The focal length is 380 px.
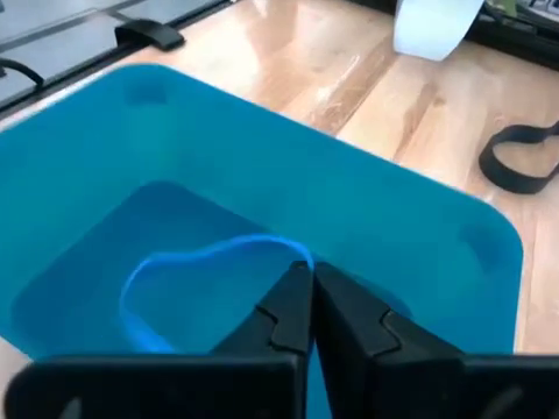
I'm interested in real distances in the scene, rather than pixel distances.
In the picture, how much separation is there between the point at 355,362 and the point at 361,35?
15.32 inches

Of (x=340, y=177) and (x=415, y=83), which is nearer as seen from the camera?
(x=340, y=177)

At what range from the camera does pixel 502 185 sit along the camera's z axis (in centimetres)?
25.6

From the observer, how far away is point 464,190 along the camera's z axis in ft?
0.82

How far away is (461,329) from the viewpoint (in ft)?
0.45

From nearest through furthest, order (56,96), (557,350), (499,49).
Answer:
(557,350), (56,96), (499,49)

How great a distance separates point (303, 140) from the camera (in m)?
0.16

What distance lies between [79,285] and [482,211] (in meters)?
0.17

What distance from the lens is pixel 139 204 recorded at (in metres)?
0.20

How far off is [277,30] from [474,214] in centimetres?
29.6

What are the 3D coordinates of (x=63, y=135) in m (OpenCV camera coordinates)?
(-0.091, -0.031, 0.156)

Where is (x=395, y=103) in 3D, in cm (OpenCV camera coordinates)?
(9.5, -8.7, 31.2)

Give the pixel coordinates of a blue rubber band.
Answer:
(189,274)

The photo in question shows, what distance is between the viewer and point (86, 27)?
187.0 centimetres

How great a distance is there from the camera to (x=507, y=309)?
0.390ft

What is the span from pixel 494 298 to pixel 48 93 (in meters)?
0.29

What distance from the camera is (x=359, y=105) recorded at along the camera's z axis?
11.90 inches

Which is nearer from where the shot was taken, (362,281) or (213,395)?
(213,395)
